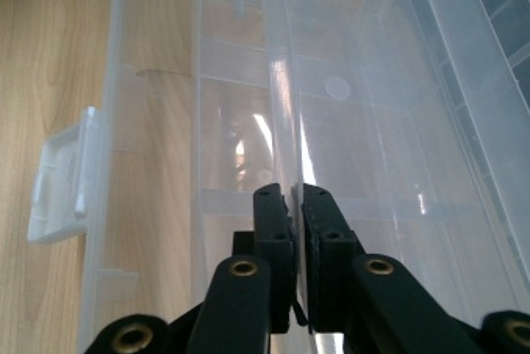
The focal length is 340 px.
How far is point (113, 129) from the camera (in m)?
0.199
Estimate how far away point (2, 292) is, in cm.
21.9
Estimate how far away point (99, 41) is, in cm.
32.1
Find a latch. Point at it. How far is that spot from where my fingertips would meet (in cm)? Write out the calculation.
Where the fingertips would meet: at (287, 208), depth: about 11.2 cm
Latch: at (63, 180), depth: about 20.1 cm
Ahead = object depth - fingertip depth = 20.1 - 11.2 = 8.9 cm
Right of the fingertips: about -12.6 cm
Down from the fingertips: about -1.1 cm
Total distance = sqrt(ahead^2 + right^2 + down^2) = sqrt(8.9^2 + (-12.6)^2 + (-1.1)^2) = 15.5 cm
